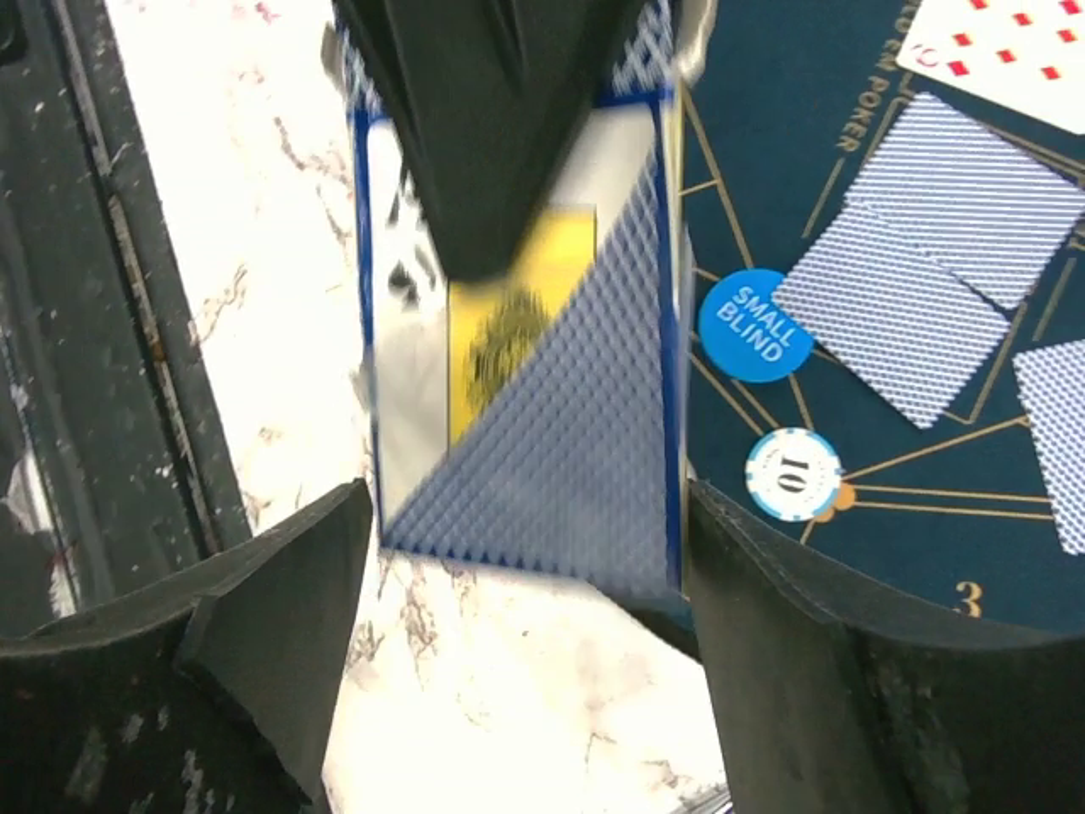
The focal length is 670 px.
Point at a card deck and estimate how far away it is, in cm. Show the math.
Position in the image: (906, 326)
Edge pixels: (811, 249), (968, 378)
Size in pixels = √((968 − 811)² + (378 − 249)²) = 203 px
True size ≈ 8.8 cm
Distance = focal length × true size / size in pixels = 670 × 8.8 / 203 = 29.0 cm
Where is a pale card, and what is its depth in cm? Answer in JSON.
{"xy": [1007, 51], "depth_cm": 29.7}
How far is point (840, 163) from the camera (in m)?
0.297
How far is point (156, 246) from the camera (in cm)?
32.4
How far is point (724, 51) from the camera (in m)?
0.305
